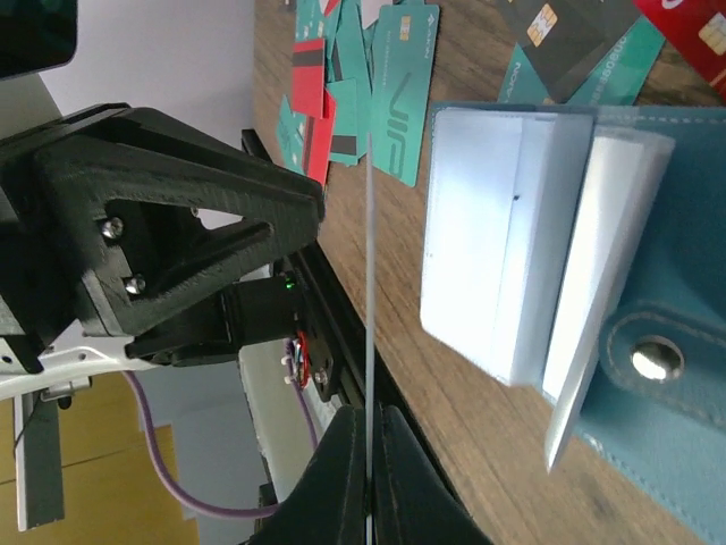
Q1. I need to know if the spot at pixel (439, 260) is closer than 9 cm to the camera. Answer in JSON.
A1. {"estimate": false}

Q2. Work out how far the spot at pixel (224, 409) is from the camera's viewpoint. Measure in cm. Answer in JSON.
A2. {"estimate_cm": 361.4}

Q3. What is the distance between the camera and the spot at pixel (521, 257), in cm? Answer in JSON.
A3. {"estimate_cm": 15.0}

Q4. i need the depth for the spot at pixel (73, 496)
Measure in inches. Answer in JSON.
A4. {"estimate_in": 120.0}

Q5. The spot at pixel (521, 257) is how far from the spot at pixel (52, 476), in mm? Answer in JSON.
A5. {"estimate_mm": 967}

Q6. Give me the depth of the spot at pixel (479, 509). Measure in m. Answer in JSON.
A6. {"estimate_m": 0.224}

